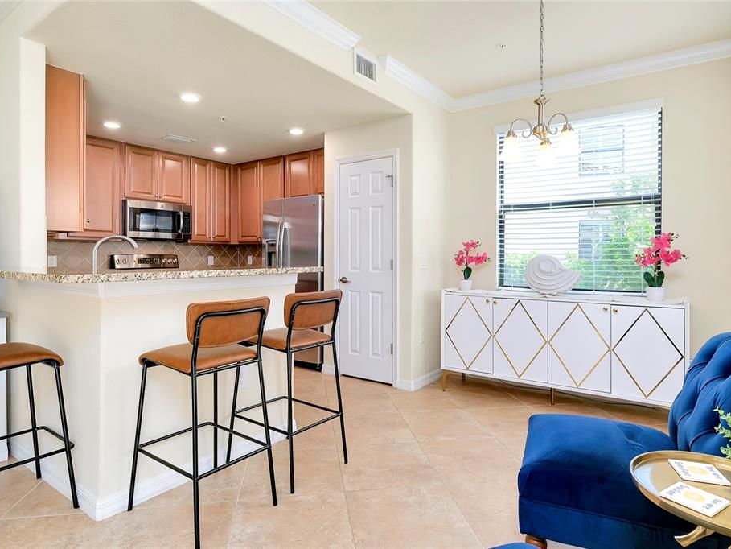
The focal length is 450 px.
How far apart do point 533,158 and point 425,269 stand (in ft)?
4.53

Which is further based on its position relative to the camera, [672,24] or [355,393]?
[355,393]

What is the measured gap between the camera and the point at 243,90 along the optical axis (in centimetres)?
332

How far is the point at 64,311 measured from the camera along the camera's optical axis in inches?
88.6

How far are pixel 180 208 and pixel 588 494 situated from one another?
495 centimetres

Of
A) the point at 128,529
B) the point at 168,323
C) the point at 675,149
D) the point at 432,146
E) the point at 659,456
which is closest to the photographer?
the point at 659,456

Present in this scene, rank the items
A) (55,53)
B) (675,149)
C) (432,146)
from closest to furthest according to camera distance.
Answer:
(55,53)
(675,149)
(432,146)

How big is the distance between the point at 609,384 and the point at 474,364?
1.03 meters

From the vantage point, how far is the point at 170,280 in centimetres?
227

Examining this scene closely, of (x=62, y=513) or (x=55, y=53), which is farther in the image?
(x=55, y=53)

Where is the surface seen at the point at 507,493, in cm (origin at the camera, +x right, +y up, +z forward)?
(71, -109, 221)

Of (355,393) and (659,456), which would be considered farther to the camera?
(355,393)

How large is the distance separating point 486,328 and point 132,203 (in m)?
3.83

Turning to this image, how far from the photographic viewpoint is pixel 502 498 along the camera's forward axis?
217 centimetres

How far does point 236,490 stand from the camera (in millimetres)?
2275

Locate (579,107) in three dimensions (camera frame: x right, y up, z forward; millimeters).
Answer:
(1788, 1393, 3677)

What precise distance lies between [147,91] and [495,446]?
347 centimetres

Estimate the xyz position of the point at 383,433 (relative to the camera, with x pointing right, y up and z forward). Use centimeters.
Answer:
(12, -106, 299)

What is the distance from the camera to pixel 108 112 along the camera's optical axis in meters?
3.85

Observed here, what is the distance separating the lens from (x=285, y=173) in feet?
17.5

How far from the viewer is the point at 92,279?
6.28 feet

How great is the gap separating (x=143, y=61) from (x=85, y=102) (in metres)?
0.77

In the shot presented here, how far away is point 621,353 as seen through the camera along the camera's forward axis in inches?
123
